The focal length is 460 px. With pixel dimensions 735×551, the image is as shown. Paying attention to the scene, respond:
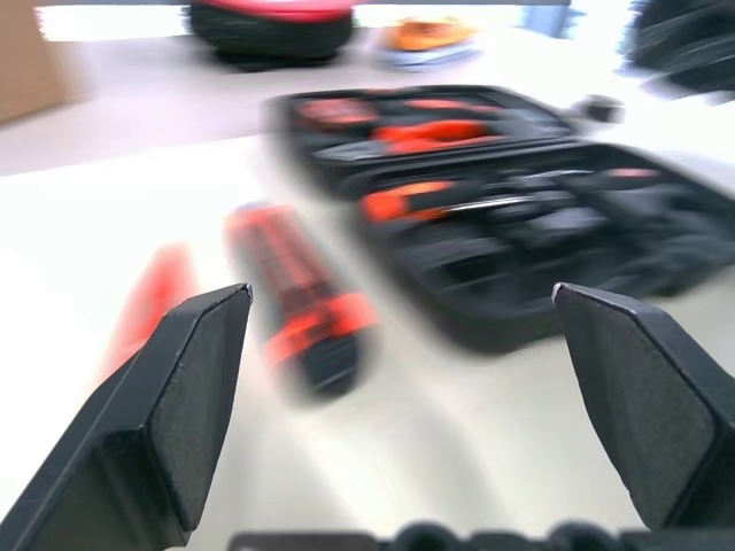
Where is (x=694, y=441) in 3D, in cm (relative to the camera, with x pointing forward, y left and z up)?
(6.1, -4.4, -2.2)

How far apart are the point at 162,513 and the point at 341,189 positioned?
21.3 cm

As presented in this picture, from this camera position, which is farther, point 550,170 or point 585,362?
point 550,170

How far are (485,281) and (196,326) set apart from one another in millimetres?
163

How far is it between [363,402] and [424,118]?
0.826ft

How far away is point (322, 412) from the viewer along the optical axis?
6.56 inches

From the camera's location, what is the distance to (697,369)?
0.212ft

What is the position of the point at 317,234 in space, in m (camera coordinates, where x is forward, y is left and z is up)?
(0.257, 0.028, 0.025)

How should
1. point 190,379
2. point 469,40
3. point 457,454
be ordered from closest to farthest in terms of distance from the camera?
point 190,379, point 457,454, point 469,40

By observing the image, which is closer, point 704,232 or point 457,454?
point 457,454

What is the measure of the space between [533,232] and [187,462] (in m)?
0.216

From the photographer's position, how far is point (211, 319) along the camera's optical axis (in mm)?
80

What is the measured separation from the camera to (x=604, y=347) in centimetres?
8.4

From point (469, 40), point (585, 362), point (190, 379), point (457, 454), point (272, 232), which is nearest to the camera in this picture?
point (190, 379)

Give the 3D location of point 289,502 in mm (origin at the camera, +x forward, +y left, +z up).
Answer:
(140, 24, -69)

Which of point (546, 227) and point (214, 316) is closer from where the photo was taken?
point (214, 316)

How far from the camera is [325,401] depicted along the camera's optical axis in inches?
6.71

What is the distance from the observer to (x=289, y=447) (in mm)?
155

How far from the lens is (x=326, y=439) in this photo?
0.520 feet

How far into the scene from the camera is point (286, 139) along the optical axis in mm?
303

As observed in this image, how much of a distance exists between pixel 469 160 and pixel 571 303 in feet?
0.682

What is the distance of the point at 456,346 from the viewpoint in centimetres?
19.8

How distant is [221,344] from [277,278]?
11.9 cm
